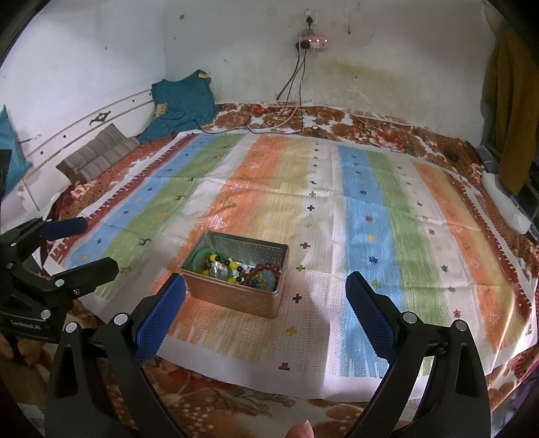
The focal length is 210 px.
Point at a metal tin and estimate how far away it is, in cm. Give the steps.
Location: (246, 250)
Edges: (226, 307), (241, 236)
Size in the image = √((241 − 226)² + (307 − 236)²) = 73 px
True size ≈ 11.2 cm
Depth = focal length × true size ÷ size in the image = 210 × 11.2 ÷ 73 = 32.2 cm
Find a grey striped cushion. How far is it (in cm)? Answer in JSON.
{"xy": [111, 157], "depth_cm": 67.8}
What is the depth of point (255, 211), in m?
0.47
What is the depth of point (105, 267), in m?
0.10
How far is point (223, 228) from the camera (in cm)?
42.5
